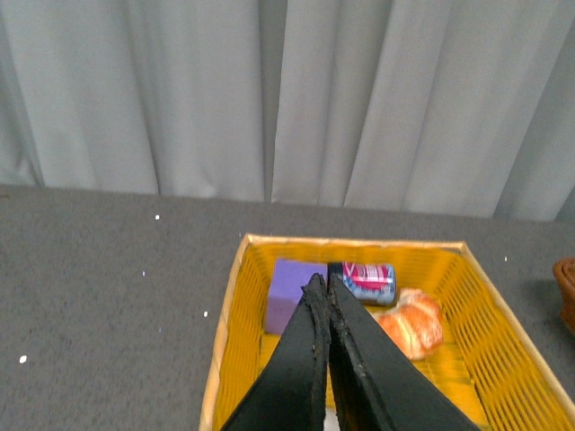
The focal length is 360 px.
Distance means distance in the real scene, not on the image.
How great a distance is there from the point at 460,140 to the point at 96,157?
58.0cm

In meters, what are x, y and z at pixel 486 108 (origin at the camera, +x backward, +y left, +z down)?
(-0.519, -0.291, -0.165)

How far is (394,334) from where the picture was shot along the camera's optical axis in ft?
1.17

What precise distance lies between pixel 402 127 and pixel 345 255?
22.0 centimetres

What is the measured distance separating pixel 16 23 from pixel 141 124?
19.3 cm

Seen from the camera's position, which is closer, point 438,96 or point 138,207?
point 438,96

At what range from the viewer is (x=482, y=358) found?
1.198ft

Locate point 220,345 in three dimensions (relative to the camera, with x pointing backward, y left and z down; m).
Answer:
(-0.310, 0.058, 0.108)

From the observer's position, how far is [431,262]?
0.45 metres

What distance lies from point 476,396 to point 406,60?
405mm

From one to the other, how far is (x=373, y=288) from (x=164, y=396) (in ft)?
0.80

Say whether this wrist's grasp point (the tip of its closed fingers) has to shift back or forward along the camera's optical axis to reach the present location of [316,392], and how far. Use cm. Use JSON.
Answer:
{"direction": "back", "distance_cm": 4.1}

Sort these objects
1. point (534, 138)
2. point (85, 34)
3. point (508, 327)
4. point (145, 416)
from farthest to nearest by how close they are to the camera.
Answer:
point (534, 138) > point (85, 34) > point (508, 327) > point (145, 416)

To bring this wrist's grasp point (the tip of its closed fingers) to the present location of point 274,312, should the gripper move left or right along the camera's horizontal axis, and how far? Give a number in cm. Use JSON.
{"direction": "left", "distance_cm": 2.3}

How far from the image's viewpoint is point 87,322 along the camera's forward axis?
0.40 m

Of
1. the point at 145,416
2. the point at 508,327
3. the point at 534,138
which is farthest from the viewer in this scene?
the point at 534,138

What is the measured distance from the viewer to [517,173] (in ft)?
1.98

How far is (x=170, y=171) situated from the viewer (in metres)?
0.61

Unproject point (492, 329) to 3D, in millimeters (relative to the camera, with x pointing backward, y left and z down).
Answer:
(-367, -213, 113)

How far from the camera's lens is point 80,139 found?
567mm

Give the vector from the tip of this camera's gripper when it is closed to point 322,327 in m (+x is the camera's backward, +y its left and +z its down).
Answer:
(0.026, 0.003, 0.004)

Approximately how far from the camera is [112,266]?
476 millimetres

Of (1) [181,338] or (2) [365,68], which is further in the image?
(2) [365,68]

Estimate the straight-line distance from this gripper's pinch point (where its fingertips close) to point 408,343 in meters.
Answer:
0.29

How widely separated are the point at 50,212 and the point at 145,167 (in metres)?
0.16

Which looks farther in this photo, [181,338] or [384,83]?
[384,83]

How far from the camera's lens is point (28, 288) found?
1.428 ft
